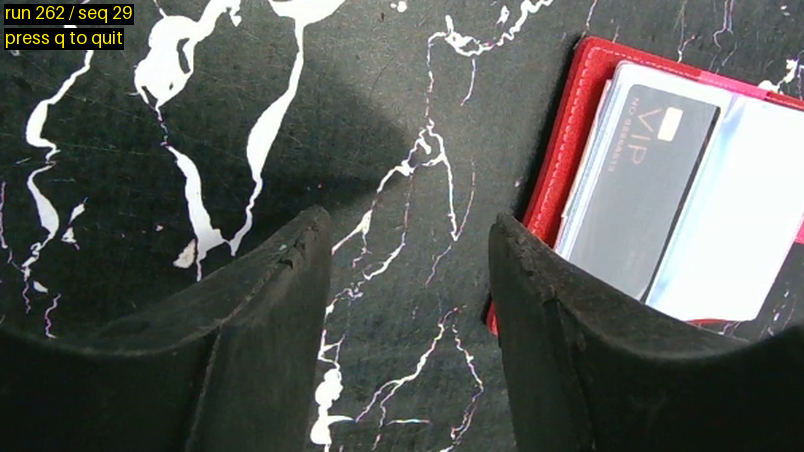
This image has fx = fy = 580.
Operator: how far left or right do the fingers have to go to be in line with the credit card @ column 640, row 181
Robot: right by 7.9 cm
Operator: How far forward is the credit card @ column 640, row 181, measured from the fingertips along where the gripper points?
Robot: 3.6 cm
